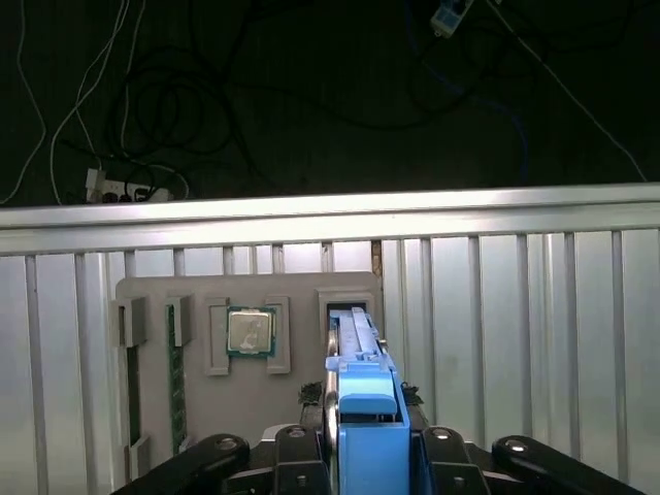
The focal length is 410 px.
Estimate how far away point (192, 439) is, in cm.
31.4
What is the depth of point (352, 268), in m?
0.33
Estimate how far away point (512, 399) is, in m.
0.33
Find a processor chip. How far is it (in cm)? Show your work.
Pixel: (251, 325)
Endpoints: (250, 356), (251, 307)
Span in pixels = √((251 − 250)² + (356 − 307)²) = 49 px
Physical span ≈ 3.7 cm
Depth = focal length × physical span / span in pixels = 410 × 3.7 / 49 = 31.0 cm
